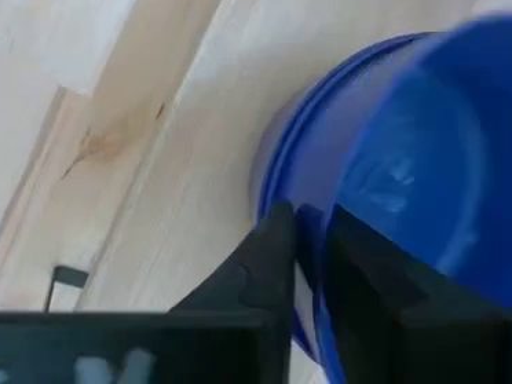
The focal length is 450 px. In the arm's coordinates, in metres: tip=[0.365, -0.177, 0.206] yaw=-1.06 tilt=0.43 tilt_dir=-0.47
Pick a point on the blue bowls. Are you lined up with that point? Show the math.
Blue bowls: pixel (467, 164)
Where the gripper would land: (229, 167)
Offset right in the picture: about 0.079 m
Offset up in the picture: about 0.003 m
Picture right, in the arm's axes = (cos(yaw), sin(yaw)) = (cos(-1.06), sin(-1.06)) = (0.489, -0.872)
Picture up, in the arm's axes = (-sin(yaw), cos(yaw)) = (0.872, 0.489)
Move = offset right * picture right + offset up * picture up = 0.079 * (0.489, -0.872) + 0.003 * (0.872, 0.489) = (0.041, -0.067) m
Goal = tip + move = (0.365, -0.177) + (0.041, -0.067) = (0.406, -0.244) m
Length of the move = sqrt(0.041^2 + (-0.067)^2) = 0.079 m
Lined up (within 0.02 m)? 0.079 >= 0.02, so no
